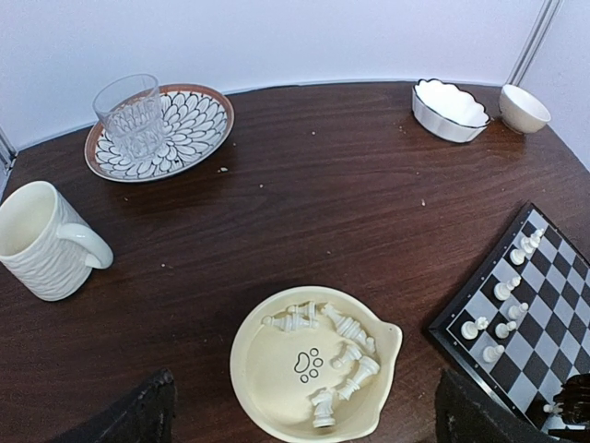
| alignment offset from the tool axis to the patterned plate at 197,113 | Left 16 cm and up 7 cm. |
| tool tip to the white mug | 26 cm. |
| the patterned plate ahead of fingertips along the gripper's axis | 38 cm. |
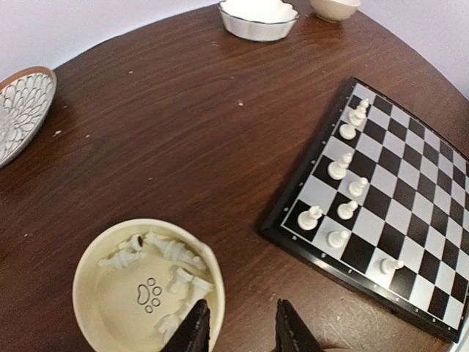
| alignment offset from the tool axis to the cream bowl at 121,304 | Left 11 cm and down 9 cm. |
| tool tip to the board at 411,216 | 24 cm. |
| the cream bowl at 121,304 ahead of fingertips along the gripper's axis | 6 cm. |
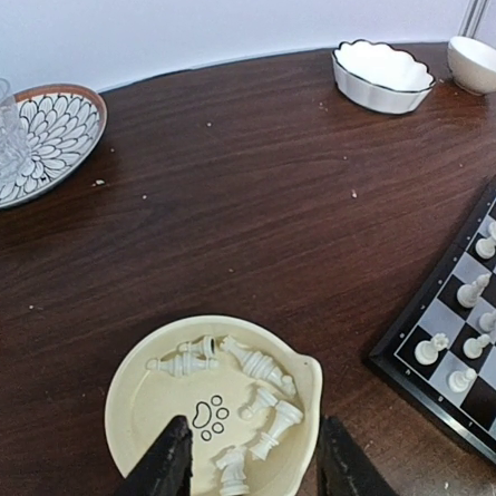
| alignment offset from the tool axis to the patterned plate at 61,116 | Left 23 cm and up 6 cm. |
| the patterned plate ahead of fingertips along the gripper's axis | 36 cm. |
